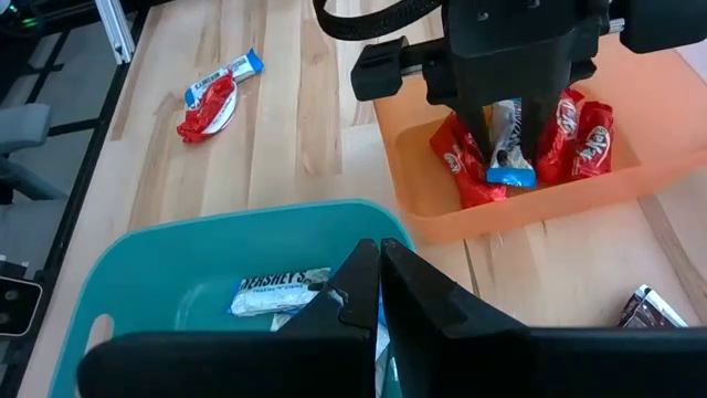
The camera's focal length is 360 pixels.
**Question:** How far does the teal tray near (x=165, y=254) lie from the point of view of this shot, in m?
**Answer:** 0.245 m

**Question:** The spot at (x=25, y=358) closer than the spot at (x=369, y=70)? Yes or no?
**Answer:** no

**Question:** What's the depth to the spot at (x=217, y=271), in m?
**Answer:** 0.271 m

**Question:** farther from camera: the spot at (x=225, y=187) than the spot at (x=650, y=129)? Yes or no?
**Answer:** yes

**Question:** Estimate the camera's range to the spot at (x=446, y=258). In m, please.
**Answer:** 0.255 m

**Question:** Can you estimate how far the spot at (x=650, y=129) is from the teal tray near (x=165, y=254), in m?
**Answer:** 0.349 m

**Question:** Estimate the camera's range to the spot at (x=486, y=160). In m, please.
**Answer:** 0.256 m

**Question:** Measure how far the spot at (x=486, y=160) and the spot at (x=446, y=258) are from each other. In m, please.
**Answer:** 0.075 m

